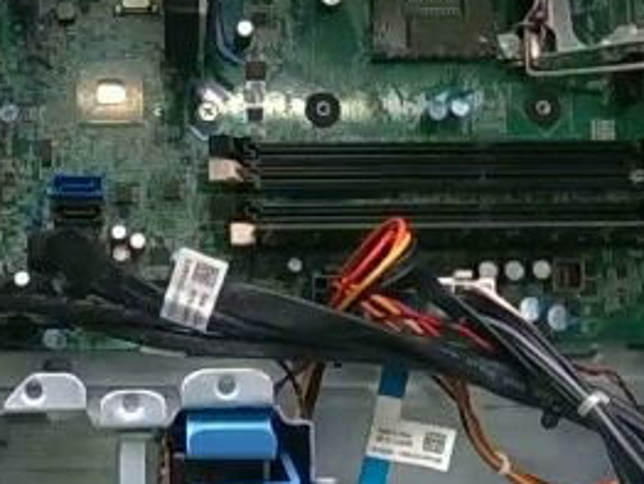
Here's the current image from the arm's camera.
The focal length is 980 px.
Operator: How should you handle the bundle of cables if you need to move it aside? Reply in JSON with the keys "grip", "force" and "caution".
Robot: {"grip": "close gently around the sleeved part of the bundle", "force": "light", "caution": "don't tug on the connectors or scrape the board's components"}
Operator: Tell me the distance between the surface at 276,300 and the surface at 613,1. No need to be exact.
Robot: approximately 18 centimeters
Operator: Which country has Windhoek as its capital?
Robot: Namibia
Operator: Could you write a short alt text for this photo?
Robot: Close-up of the inside of a computer, with black and coloured cables running across a green circuit board.
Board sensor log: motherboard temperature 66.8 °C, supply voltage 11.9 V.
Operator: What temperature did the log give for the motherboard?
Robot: 66.8 °C
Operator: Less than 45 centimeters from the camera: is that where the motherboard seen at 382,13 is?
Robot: yep
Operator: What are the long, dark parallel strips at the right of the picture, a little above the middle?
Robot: They are memory slots on the circuit board.
